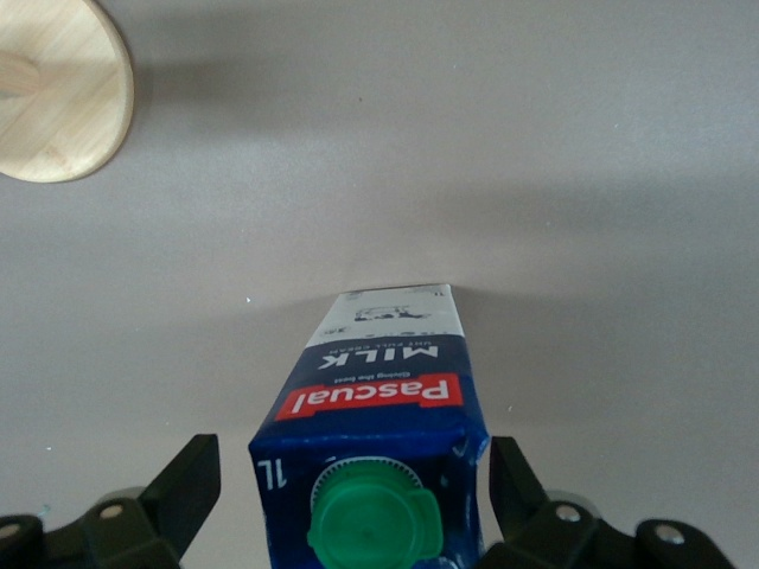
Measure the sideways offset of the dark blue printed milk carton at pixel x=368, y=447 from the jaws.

6 mm right or so.

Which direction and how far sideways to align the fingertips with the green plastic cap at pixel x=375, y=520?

8 mm right.

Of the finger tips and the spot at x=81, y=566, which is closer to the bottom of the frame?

The spot at x=81, y=566 is closer to the bottom edge than the finger tips.

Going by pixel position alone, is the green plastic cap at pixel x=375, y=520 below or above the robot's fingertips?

The green plastic cap at pixel x=375, y=520 appears below the robot's fingertips in the 2D image.

